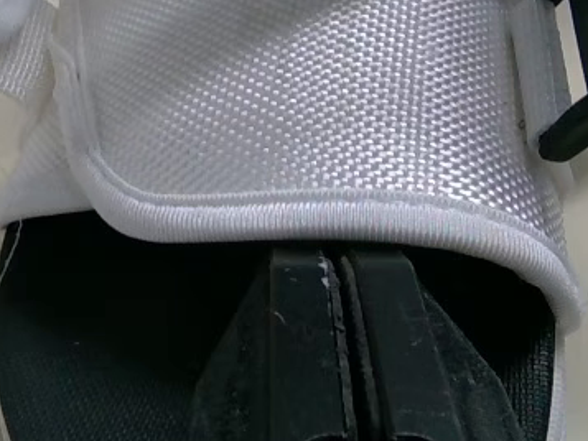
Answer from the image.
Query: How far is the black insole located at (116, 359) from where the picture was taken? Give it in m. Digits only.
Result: 0.108
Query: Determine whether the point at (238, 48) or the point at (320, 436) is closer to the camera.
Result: point at (320, 436)
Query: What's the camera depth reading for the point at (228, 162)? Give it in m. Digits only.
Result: 0.090
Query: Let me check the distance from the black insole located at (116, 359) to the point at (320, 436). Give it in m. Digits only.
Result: 0.060
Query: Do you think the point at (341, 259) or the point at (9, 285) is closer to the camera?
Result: point at (341, 259)
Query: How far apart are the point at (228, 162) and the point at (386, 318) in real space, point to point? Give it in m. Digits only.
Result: 0.035
